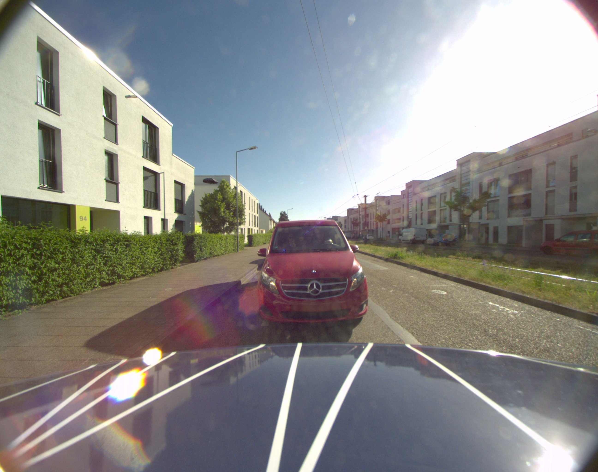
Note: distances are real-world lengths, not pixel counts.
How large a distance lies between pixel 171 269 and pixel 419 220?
46780 mm

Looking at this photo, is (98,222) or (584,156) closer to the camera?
(98,222)

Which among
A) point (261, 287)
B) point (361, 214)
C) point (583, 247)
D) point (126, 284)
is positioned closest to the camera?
point (261, 287)

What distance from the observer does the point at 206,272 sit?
8.76 m

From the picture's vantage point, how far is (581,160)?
1888 centimetres

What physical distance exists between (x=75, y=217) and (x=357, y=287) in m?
11.1

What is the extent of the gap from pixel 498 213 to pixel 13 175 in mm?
39742

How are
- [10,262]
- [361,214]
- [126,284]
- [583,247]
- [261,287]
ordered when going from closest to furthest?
[261,287] < [10,262] < [126,284] < [583,247] < [361,214]

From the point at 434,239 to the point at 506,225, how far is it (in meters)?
8.07

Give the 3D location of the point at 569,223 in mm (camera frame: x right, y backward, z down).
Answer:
(26260, -20493, -1419)

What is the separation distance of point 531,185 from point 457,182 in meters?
11.1

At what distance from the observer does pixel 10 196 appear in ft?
21.1

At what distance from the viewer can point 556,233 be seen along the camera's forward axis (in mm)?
20733

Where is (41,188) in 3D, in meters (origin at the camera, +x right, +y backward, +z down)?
(-9.05, -7.36, -1.74)

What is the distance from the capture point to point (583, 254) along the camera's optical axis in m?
13.2

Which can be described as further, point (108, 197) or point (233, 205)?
point (233, 205)

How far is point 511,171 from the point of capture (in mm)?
25046

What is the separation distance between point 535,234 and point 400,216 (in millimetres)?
35458

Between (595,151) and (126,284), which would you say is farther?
(595,151)

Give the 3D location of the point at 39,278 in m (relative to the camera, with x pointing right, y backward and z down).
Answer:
(-5.12, -4.13, 0.79)

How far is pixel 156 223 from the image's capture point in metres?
12.9

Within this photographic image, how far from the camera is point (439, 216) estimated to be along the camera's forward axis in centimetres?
3773

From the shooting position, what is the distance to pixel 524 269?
933 centimetres
